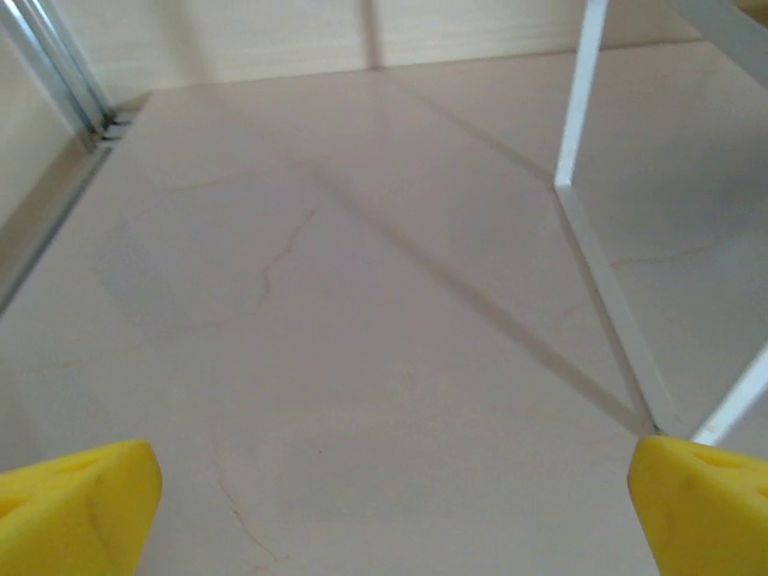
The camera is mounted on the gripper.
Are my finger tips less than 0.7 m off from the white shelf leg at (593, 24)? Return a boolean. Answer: True
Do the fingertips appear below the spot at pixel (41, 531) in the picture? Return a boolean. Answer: False
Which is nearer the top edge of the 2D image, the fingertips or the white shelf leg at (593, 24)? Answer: The white shelf leg at (593, 24)
